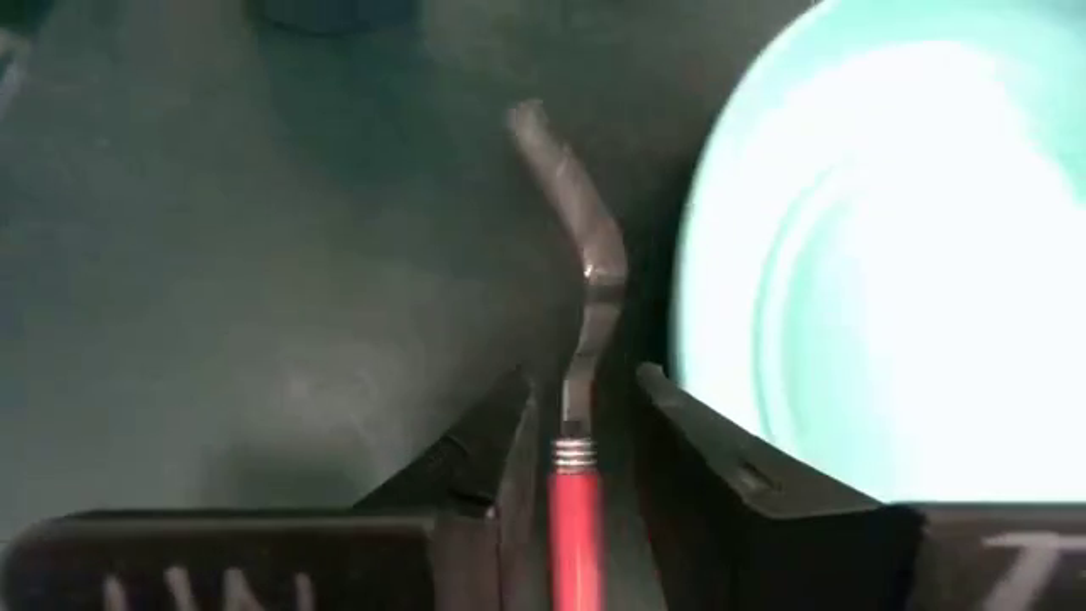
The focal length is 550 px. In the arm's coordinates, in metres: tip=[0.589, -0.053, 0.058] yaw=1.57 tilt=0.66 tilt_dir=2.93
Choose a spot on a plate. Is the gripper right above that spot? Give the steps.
Plate: at (883, 255)
Where the gripper would land: (556, 413)
Error right in the image ≈ 0.100 m
Error up in the image ≈ 0.048 m
Image right, in the arm's axes = (cos(yaw), sin(yaw)) = (cos(1.57), sin(1.57)) = (0.001, 1.000)
Image up, in the arm's axes = (-sin(yaw), cos(yaw)) = (-1.000, 0.001)
Move = error right × image right + error up × image up = 0.100 × (0.001, 1.000) + 0.048 × (-1.000, 0.001) = (-0.048, 0.100) m
Goal = tip + move = (0.589, -0.053) + (-0.048, 0.100) = (0.541, 0.047) m
Distance to move = √((-0.048)² + 0.100²) = 0.111 m
Lined up (within 0.02 m)? 0.111 ≥ 0.02, so no
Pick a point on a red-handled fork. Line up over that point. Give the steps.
Red-handled fork: at (591, 336)
Where the gripper would land: (556, 413)
Error right in the image ≈ 0.009 m
Error up in the image ≈ 0.021 m
Image right, in the arm's axes = (cos(yaw), sin(yaw)) = (cos(1.57), sin(1.57)) = (0.001, 1.000)
Image up, in the arm's axes = (-sin(yaw), cos(yaw)) = (-1.000, 0.001)
Move = error right × image right + error up × image up = 0.009 × (0.001, 1.000) + 0.021 × (-1.000, 0.001) = (-0.021, 0.009) m
Goal = tip + move = (0.589, -0.053) + (-0.021, 0.009) = (0.568, -0.044) m
Distance to move = √((-0.021)² + 0.009²) = 0.023 m
Lined up before moving (within 0.02 m)? 0.023 ≥ 0.02, so no
